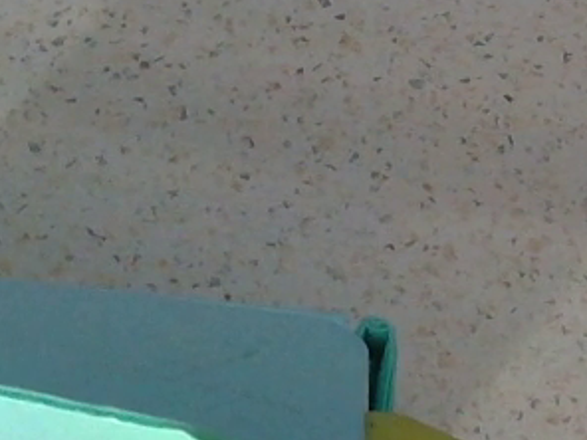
Looking through the camera, pixel <526, 326> is about 20.9 centimetres away.
Between the box at pixel <50, 363> and pixel <435, 159>, the object deeper in the scene is pixel <435, 159>.
Pixel <16, 191> has a depth from the camera of 23.1 centimetres.
The distance from the box at pixel <50, 363> to pixel <435, 159> is 15.1 centimetres.
A straight line from pixel <526, 326> to pixel <395, 106> would be 7.4 centimetres long.
